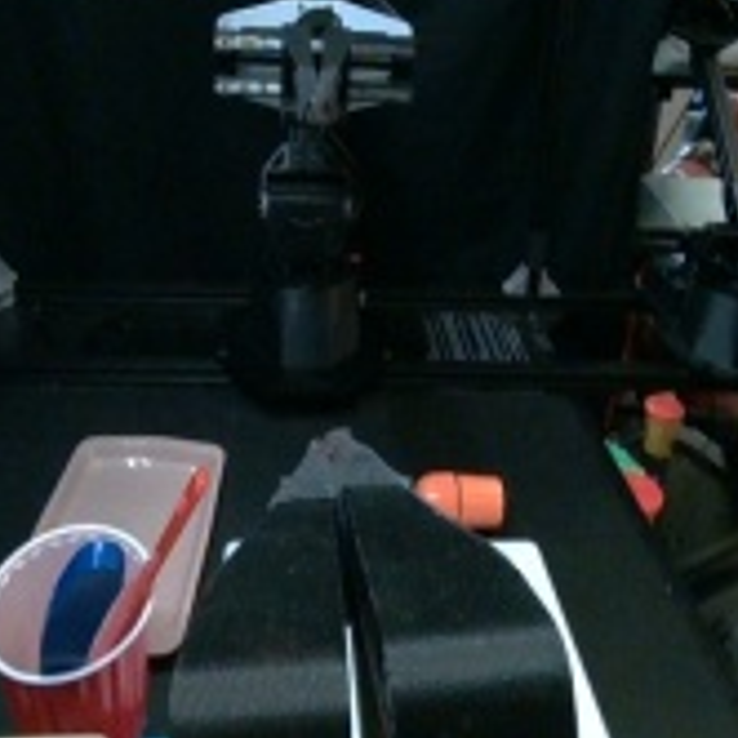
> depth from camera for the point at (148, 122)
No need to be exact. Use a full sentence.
Relative to the camera, the point at (148, 122) sits at a depth of 89 cm.
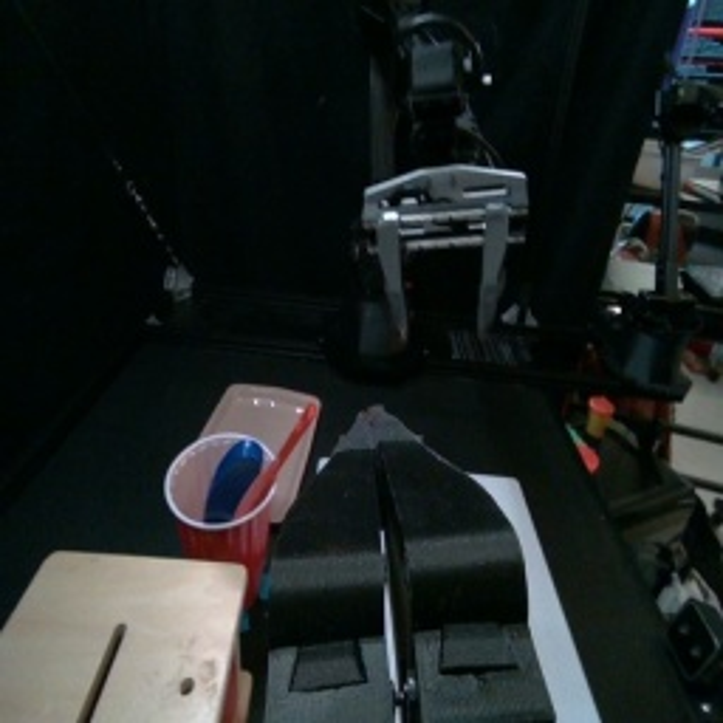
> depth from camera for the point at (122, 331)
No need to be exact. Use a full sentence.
Relative to the camera, the point at (122, 331) sits at a depth of 76 cm.
